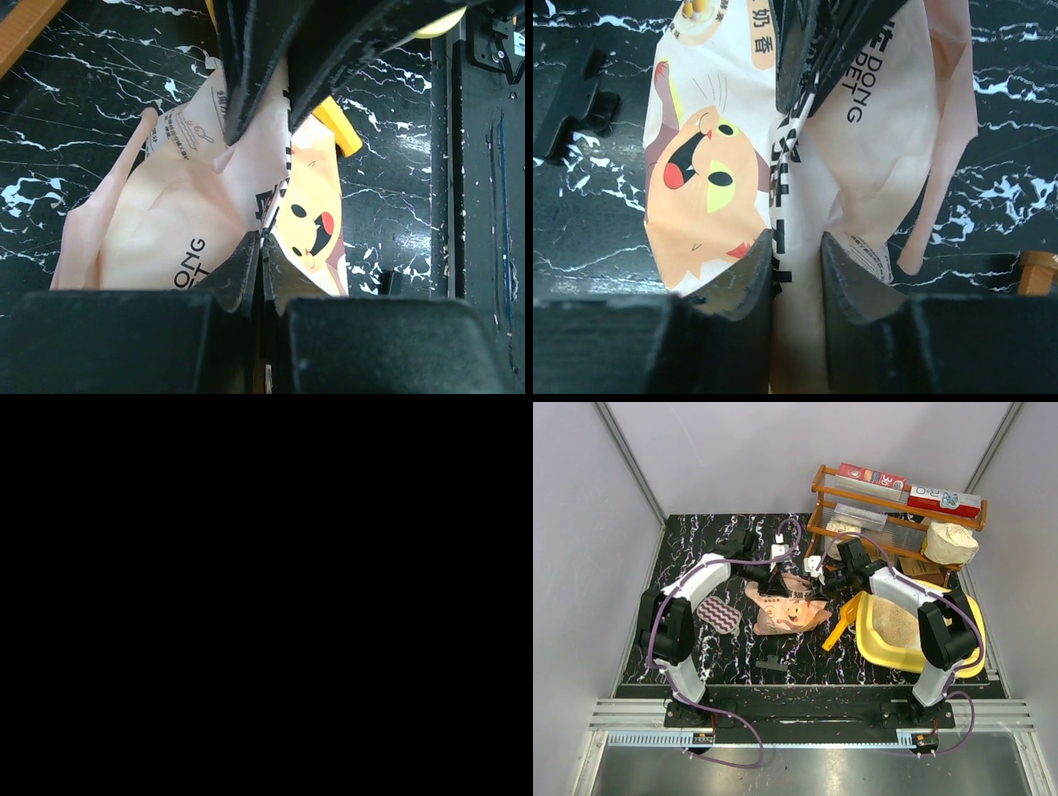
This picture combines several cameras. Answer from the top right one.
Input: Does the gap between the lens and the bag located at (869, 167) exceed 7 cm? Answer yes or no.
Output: yes
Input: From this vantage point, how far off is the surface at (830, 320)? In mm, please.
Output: 100 mm
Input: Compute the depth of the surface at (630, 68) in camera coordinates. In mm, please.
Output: 281 mm
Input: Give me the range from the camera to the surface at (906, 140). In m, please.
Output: 0.154 m
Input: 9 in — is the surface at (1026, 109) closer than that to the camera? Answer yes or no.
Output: no
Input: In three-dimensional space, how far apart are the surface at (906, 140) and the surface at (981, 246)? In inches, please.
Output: 7.0 in
